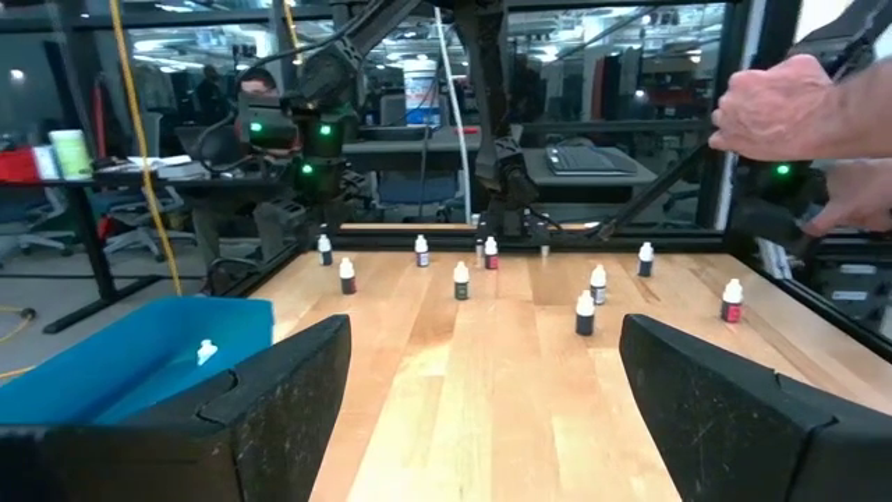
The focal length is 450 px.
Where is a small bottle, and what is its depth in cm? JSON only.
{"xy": [732, 297], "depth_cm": 50.5}
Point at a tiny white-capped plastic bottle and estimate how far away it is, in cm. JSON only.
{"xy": [600, 274], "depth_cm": 56.3}
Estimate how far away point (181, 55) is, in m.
3.15
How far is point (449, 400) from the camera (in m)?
0.39
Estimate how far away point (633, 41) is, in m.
2.71
